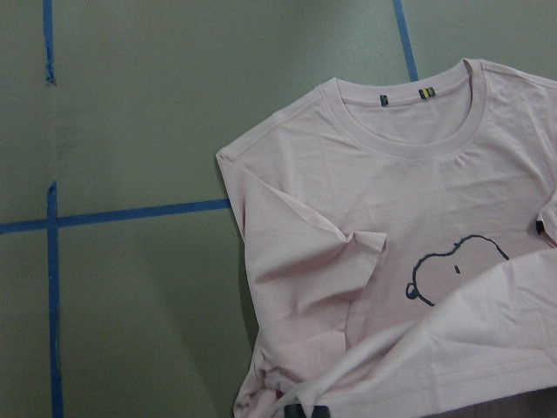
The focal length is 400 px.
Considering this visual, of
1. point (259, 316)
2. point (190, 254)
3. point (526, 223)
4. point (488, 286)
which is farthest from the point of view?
point (526, 223)

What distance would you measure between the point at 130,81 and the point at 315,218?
0.814 ft

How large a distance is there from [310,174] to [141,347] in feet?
0.774

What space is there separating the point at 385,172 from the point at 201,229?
0.663 ft

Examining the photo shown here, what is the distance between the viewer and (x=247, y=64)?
447mm

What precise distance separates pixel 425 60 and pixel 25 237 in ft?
1.523

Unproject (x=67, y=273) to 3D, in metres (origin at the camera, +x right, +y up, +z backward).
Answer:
(-0.204, -0.059, -0.390)

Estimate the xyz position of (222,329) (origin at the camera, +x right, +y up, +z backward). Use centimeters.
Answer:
(-5.4, -11.3, -38.7)

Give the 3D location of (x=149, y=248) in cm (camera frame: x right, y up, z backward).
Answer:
(-12.8, -3.7, -40.0)

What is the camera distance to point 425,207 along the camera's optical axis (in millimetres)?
424

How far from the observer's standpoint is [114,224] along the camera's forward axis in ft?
1.322

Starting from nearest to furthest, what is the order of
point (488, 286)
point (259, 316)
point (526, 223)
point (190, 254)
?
point (488, 286) < point (259, 316) < point (190, 254) < point (526, 223)

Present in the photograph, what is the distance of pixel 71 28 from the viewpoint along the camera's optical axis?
44.4 cm

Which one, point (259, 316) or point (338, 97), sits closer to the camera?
point (259, 316)

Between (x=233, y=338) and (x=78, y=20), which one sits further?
(x=78, y=20)

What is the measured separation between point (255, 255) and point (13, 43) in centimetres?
35.3

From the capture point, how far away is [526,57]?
18.56 inches

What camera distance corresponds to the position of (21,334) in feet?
1.232

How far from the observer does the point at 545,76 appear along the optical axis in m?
0.468

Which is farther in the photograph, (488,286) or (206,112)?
(206,112)

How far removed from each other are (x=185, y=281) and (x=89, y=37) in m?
0.290

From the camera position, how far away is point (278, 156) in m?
0.425

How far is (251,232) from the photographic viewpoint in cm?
39.2
